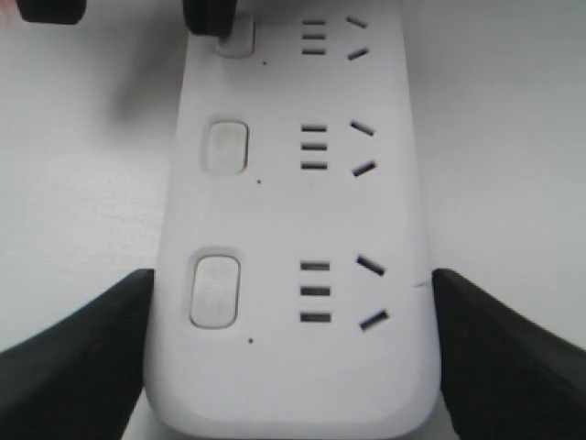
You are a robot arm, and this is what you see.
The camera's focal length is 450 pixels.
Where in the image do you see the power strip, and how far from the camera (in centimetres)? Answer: <276, 221>, 11.9 centimetres
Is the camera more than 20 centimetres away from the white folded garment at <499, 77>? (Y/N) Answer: I don't see any white folded garment in this image.
